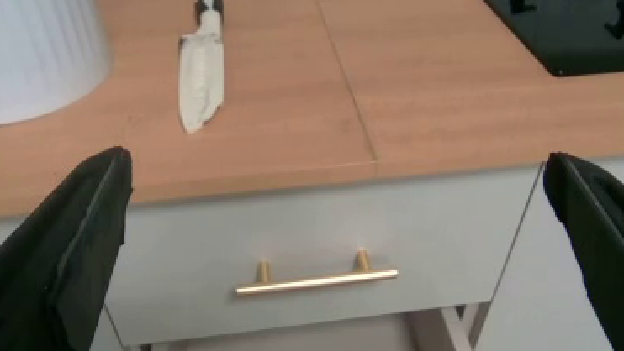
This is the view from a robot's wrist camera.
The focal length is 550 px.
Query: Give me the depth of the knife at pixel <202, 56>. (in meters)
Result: 0.44
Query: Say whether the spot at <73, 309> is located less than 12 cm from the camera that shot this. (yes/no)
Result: yes
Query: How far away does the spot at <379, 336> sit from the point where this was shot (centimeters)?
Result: 63
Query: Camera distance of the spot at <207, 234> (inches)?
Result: 16
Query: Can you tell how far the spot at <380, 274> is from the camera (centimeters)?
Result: 43
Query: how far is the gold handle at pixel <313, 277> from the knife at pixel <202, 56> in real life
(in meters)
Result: 0.20
